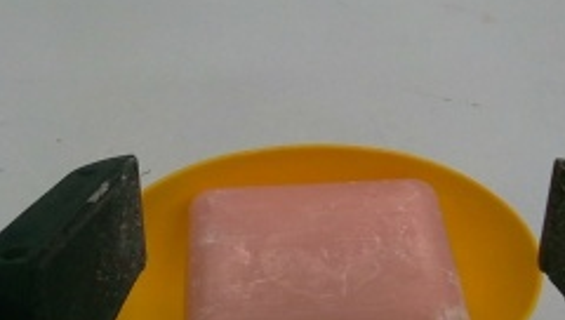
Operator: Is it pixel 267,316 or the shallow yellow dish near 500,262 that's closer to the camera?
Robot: Pixel 267,316
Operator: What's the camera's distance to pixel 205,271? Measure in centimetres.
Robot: 14.0 centimetres
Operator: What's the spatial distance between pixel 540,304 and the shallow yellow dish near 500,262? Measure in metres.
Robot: 0.056 metres
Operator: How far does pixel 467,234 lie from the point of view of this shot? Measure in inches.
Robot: 6.5 inches
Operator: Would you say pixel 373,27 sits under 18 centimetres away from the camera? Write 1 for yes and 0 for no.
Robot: 0
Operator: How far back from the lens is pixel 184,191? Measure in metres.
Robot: 0.159 metres
